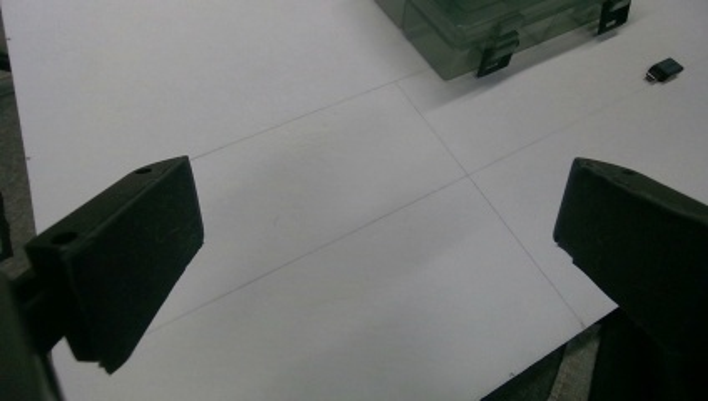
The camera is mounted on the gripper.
1. What's the camera depth reading for the point at (625, 291)? Answer in a sentence.
It's roughly 74 mm from the lens.
2. What's the camera depth reading for the box @ (501, 20)? Answer in a sentence.
It's roughly 240 mm from the lens.
3. What's the camera depth reading for the point at (179, 363)? Answer in a sentence.
It's roughly 180 mm from the lens.
4. What's the camera depth reading for the point at (102, 214)? Answer in a sentence.
It's roughly 63 mm from the lens.
5. What's the camera depth reading for the point at (418, 264)? Answer in a sentence.
It's roughly 208 mm from the lens.
6. What's the camera depth reading for the point at (299, 24)? Answer in a sentence.
It's roughly 299 mm from the lens.
7. Distance of the point at (426, 22) from the lens? Answer in a sentence.
The point at (426, 22) sits about 256 mm away.
